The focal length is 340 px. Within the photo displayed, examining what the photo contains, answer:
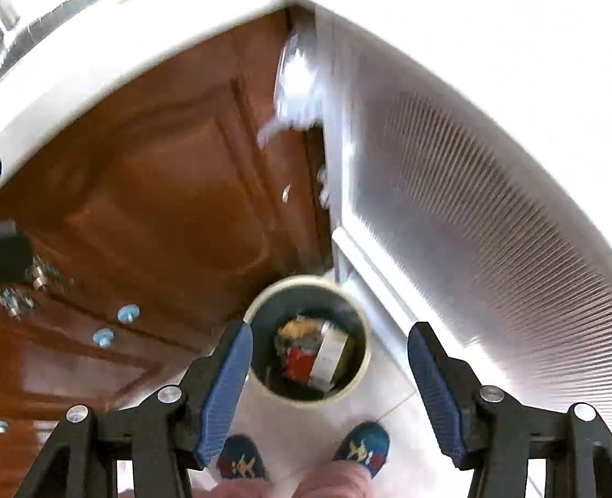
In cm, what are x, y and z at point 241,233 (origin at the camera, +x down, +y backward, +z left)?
(-2.3, -49.5, 9.7)

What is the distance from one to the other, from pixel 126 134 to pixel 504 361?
412 millimetres

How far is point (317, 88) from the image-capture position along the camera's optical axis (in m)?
0.269

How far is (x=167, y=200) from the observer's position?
0.351 metres

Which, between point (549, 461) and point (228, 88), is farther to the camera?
point (228, 88)

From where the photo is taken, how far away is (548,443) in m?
0.053

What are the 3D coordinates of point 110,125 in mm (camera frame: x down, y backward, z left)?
(-102, -232, 165)

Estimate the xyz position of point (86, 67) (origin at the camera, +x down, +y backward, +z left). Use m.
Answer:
(-0.126, -0.174, 0.157)

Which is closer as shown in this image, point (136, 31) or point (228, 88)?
point (136, 31)

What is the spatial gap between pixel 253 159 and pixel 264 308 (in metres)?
0.359

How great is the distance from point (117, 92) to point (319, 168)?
0.987ft

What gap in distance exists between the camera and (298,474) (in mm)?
672

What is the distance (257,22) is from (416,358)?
262 millimetres

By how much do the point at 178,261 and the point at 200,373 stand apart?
1.323 feet

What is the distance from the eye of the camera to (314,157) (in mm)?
434

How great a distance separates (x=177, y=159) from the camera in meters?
0.315

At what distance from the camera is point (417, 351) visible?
10.1 centimetres

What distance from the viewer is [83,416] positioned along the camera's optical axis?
0.066 metres

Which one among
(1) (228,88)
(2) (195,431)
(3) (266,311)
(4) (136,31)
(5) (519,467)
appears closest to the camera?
(5) (519,467)

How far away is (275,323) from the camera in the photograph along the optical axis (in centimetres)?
72.9

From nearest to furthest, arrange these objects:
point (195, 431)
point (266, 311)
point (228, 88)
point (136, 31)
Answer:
point (195, 431), point (136, 31), point (228, 88), point (266, 311)

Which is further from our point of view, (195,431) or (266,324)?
(266,324)

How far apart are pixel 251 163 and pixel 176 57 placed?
0.176 metres
